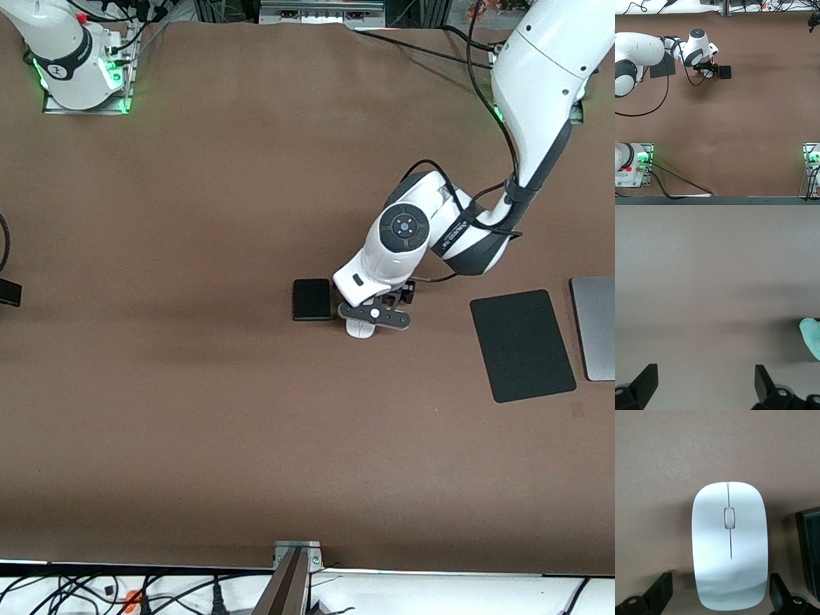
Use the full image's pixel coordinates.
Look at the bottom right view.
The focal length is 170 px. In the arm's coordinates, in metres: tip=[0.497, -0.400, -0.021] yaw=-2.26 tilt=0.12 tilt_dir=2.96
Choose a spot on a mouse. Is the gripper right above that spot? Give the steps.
Mouse: pixel (729, 546)
Where the gripper would land: (721, 576)
Offset right in the image ≈ 0.008 m
Offset up in the image ≈ 0.044 m
Image right, in the arm's axes = (cos(yaw), sin(yaw)) = (cos(-2.26), sin(-2.26)) = (-0.636, -0.772)
Image up, in the arm's axes = (-sin(yaw), cos(yaw)) = (0.772, -0.636)
Move = offset right · image right + offset up · image up = 0.008 · (-0.636, -0.772) + 0.044 · (0.772, -0.636) = (0.029, -0.034) m
Goal = tip + move = (0.497, -0.400) + (0.029, -0.034) = (0.526, -0.434) m
Distance to move = √(0.029² + (-0.034)²) = 0.045 m
Lined up (within 0.02 m)? 0.045 ≥ 0.02, so no
